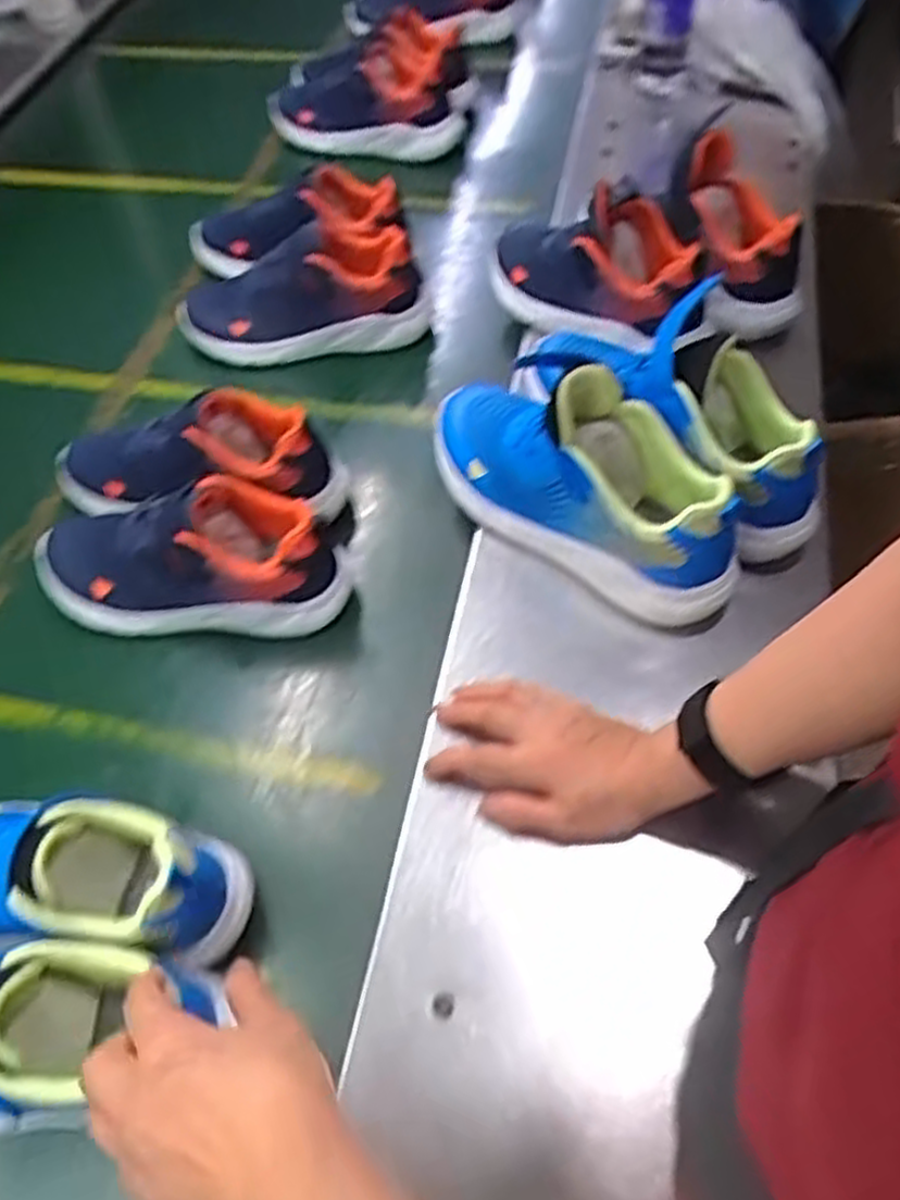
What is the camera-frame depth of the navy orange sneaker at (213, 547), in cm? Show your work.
Opposite edges: (33, 555), (345, 559)
Real span across the line of sight ~ 23.7 cm
Span in pixels = sqrt((345 - 33)**2 + (559 - 555)**2) = 312 px
Focal length ~ 860 px
Distance = focal length * real span / span in pixels = 860 * 23.7 / 312 = 65.3 cm
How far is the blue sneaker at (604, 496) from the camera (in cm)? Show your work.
Opposite edges: (441, 402), (737, 580)
Real span across the line of sight ~ 24.9 cm
Span in pixels = sqrt((737 - 441)**2 + (580 - 402)**2) = 345 px
Distance = focal length * real span / span in pixels = 860 * 24.9 / 345 = 62.1 cm
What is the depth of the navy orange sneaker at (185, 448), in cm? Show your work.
Opposite edges: (55, 462), (345, 471)
Real span across the line of sight ~ 23.7 cm
Span in pixels = sqrt((345 - 55)**2 + (471 - 462)**2) = 290 px
Distance = focal length * real span / span in pixels = 860 * 23.7 / 290 = 70.3 cm
